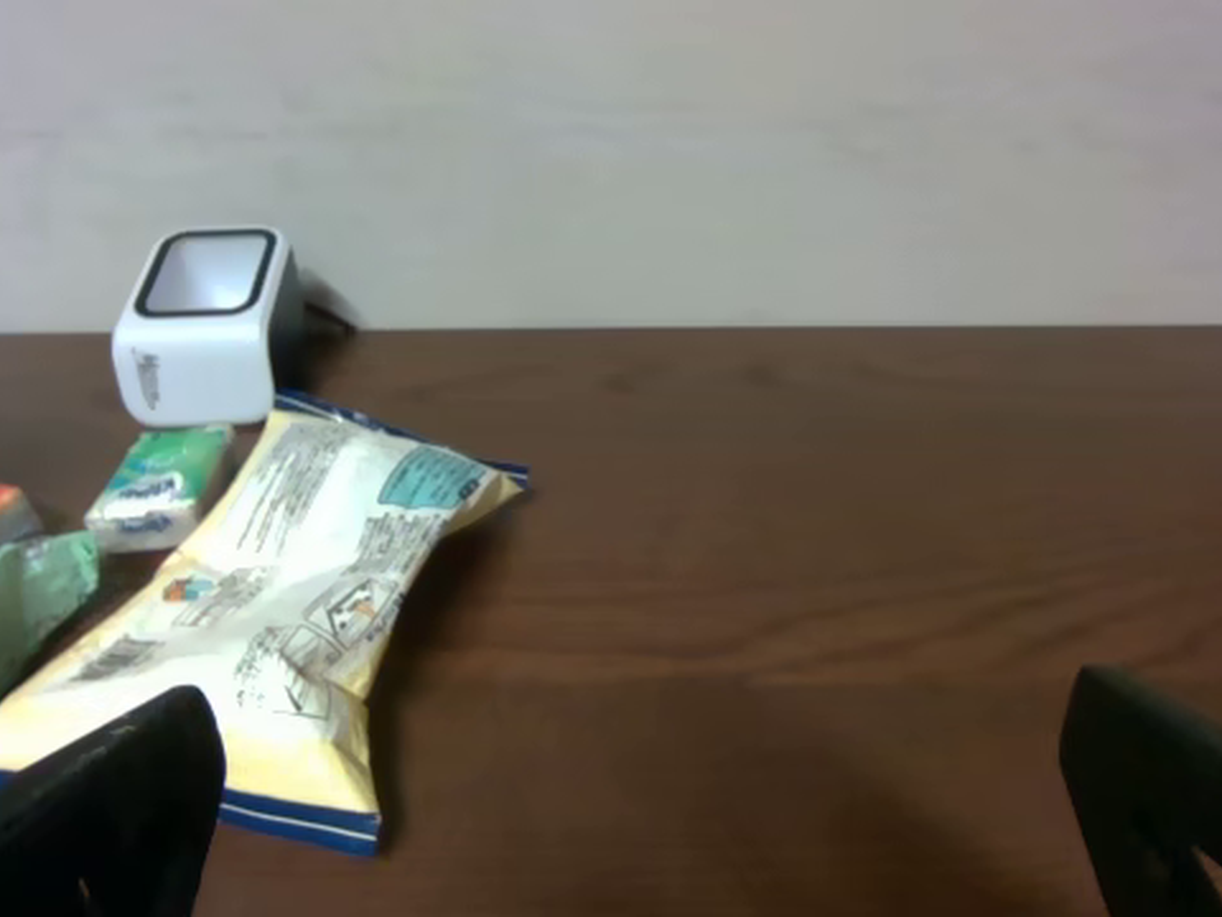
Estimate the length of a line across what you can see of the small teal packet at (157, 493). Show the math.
Physical size: about 7.2 cm
Edges: (118, 552), (200, 429)
Size in pixels = sqrt((200 - 118)^2 + (552 - 429)^2) = 148 px
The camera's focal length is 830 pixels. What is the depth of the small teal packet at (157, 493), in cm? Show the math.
Distance from the camera = focal length * physical size / size in pixels = 830 * 7.2 / 148 = 40.4 cm
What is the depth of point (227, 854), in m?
0.259
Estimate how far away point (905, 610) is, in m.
0.350
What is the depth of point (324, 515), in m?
0.334
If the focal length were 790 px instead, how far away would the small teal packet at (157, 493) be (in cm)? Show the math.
Distance from the camera = focal length * physical size / size in pixels = 790 * 7.2 / 148 = 38.4 cm
